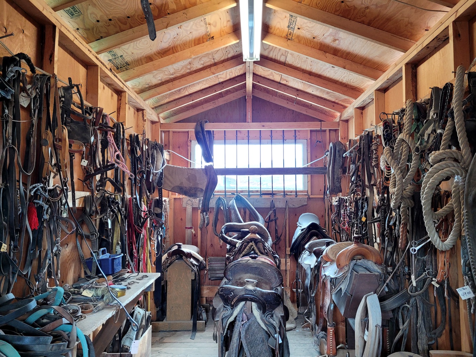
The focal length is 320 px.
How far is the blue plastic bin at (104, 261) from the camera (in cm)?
256.2
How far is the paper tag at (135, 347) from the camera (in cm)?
238.9
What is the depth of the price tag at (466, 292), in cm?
193.6
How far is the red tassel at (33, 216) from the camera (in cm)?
185.6
